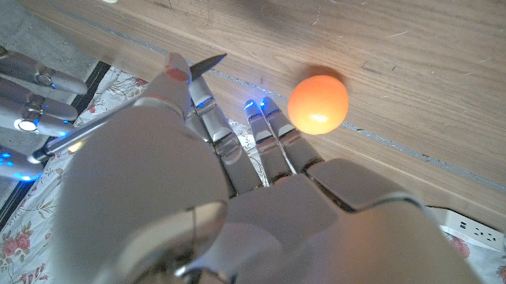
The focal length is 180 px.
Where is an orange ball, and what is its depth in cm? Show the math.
Pixel: (319, 102)
Edge pixels: (288, 104), (349, 104)
Span in the image = 349 - 288 = 61 px
Real span ≈ 7.5 cm
Distance from the camera = focal length · real span / span in the image = 180 · 7.5 / 61 = 22.1 cm
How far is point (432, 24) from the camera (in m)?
0.142
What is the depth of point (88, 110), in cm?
67.8
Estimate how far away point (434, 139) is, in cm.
25.8
